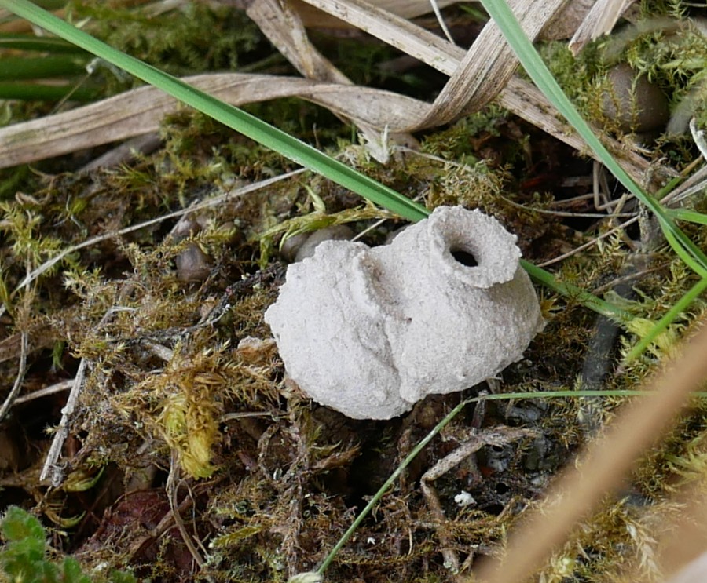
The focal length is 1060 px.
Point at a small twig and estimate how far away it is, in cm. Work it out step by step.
Location: (152, 222)
Opposite edges: (12, 293), (302, 168)
Size in the image = √((302 − 12)² + (293 − 168)²) = 316 px
Actual size ≈ 2.7 cm
Depth = focal length × actual size ÷ size in the image = 1060 × 2.7 ÷ 316 = 9.1 cm
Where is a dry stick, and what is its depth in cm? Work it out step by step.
Location: (63, 429)
Opposite edges: (52, 484), (108, 311)
Size in the image = √((108 − 52)² + (484 − 311)²) = 182 px
Actual size ≈ 1.5 cm
Depth = focal length × actual size ÷ size in the image = 1060 × 1.5 ÷ 182 = 8.7 cm
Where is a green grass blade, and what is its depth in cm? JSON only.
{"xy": [576, 293], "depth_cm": 8.0}
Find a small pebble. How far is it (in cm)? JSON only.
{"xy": [634, 101], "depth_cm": 8.3}
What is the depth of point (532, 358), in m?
0.082
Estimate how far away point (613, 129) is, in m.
0.084
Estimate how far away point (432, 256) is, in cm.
7.2
